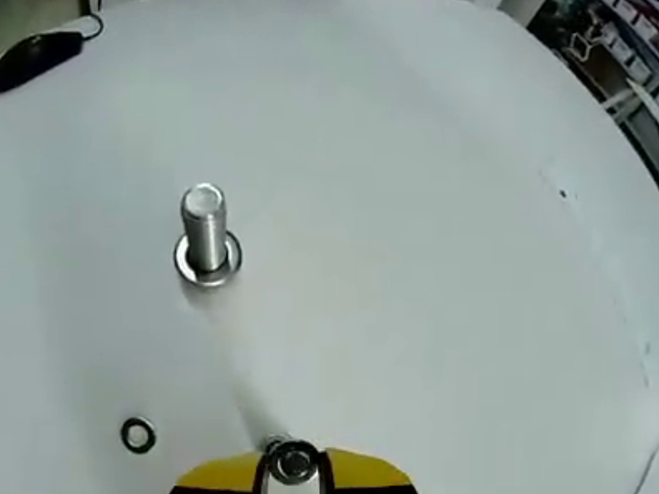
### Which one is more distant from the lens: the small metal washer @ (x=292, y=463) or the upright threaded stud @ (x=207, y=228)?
the upright threaded stud

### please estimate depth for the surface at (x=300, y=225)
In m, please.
0.222 m

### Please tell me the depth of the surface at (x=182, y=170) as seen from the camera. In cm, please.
22.0 cm

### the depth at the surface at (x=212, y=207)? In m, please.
0.136 m

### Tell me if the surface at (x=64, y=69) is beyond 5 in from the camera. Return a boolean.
true

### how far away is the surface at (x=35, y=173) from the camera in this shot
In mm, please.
191 mm

